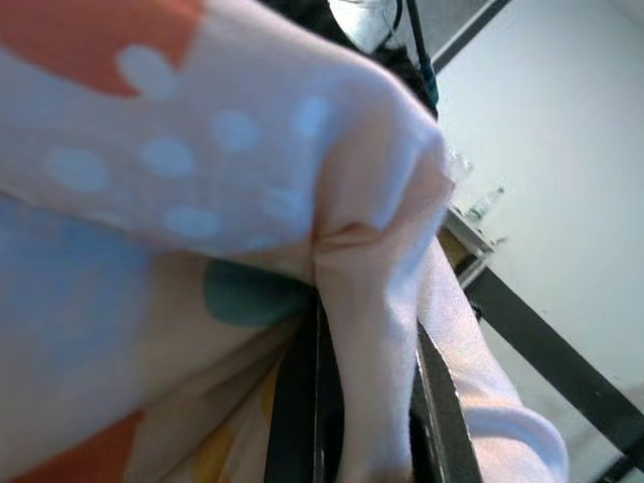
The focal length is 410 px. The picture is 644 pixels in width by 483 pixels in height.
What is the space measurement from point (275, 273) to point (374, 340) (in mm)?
29

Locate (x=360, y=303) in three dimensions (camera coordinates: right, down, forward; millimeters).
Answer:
(6, 11, 67)

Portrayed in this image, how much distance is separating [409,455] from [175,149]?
0.06m

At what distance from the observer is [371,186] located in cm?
6.6

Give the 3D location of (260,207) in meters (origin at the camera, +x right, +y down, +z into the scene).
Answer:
(-0.011, -0.005, 0.068)

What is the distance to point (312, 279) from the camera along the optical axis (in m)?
0.08

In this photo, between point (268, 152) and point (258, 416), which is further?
point (258, 416)

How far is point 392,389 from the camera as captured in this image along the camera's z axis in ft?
0.21

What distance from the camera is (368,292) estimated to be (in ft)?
0.22

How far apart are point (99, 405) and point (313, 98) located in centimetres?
7.0

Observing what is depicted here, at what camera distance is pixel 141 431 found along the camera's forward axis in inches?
3.33

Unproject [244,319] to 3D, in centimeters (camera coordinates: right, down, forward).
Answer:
(-1.7, 1.7, 8.5)

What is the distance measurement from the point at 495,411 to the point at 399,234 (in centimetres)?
6.6

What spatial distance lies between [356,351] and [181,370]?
40mm

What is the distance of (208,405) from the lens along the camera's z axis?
88mm

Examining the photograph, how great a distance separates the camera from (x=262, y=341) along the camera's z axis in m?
0.09

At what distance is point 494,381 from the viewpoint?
118 mm

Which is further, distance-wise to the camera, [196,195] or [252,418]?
[252,418]

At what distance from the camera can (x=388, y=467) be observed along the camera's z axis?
6.3 centimetres

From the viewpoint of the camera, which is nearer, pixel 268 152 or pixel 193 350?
pixel 268 152

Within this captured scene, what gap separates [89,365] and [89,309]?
1.1 cm
